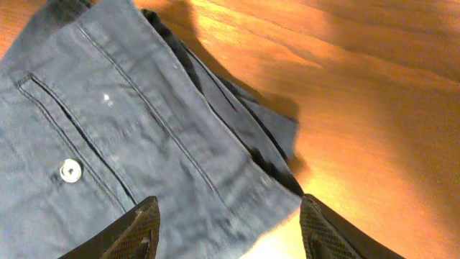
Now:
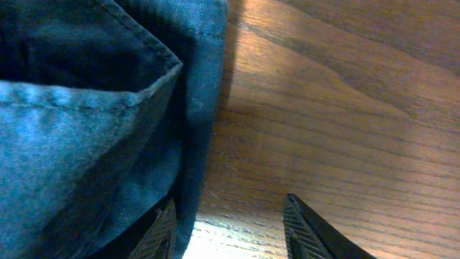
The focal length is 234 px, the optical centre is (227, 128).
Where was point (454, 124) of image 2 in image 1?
[346, 73]
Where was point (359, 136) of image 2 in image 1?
[301, 78]
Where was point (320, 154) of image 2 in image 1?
[282, 87]
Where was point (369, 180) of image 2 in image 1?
[308, 100]
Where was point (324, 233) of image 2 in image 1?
on the gripper
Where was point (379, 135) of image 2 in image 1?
[310, 78]
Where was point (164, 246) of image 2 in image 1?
on the gripper
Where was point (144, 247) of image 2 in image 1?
on the gripper
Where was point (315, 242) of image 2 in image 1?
on the gripper
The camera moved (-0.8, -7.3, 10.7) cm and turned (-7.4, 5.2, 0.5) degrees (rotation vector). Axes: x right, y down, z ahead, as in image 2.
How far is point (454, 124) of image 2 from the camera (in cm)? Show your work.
Match in image 1: (346, 73)
Lens distortion: small
Corrected for the turn = (346, 73) rotated by (7.4, -5.2, -0.5) degrees = (324, 42)
Disparity in x = 324 − 454 = -130 px
Pixels from centre = 324 − 227 = 97 px
Depth = (focal length × move right − pixels from centre × move ahead) / disparity = (234 × (-0.8) − 97 × 10.7) / (-130) = (-187.2 − 1037.9) / (-130) = -1225.1 / (-130) = 9.4 cm
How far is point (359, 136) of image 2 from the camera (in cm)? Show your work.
Match in image 1: (301, 78)
Lens distortion: small
Corrected for the turn = (301, 78) rotated by (7.4, -5.2, -0.5) degrees = (280, 46)
Disparity in y = 46 − 136 = -90 px
Pixels from centre = 46 − 128 = -82 px
Depth = (focal length × move down − pixels from centre × move ahead) / disparity = (234 × (-7.3) − (-82) × 10.7) / (-90) = (-1708.2 − (-877.4)) / (-90) = -830.8 / (-90) = 9.2 cm
